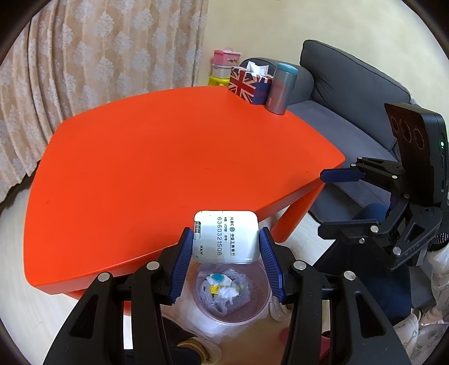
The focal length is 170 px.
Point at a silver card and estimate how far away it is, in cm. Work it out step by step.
Position in the image: (226, 237)
Edges: (225, 263), (226, 210)
Size in pixels = √((226 − 225)² + (263 − 210)²) = 53 px
True size ≈ 3.8 cm
Distance = focal length × true size ÷ size in pixels = 170 × 3.8 ÷ 53 = 12.2 cm
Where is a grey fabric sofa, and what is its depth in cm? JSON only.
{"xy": [351, 93], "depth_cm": 70.1}
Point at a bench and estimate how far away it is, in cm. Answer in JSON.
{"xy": [168, 157], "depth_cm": 27.6}
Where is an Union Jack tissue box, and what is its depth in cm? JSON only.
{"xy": [247, 87], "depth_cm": 47.9}
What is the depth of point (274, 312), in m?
0.493
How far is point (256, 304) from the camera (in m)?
0.438
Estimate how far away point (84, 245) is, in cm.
15.3
